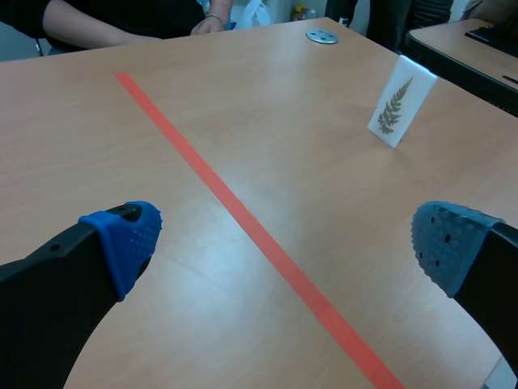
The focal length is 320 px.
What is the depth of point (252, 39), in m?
0.609
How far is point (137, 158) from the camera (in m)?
0.367
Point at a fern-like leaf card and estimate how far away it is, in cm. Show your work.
Location: (396, 101)
Opposite edges: (378, 137), (420, 65)
Size in pixels = sqrt((420 - 378)^2 + (137 - 65)^2) = 83 px
Physical size: about 11.0 cm
Depth = focal length * physical size / size in pixels = 320 * 11.0 / 83 = 42.4 cm
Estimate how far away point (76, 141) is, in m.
0.371
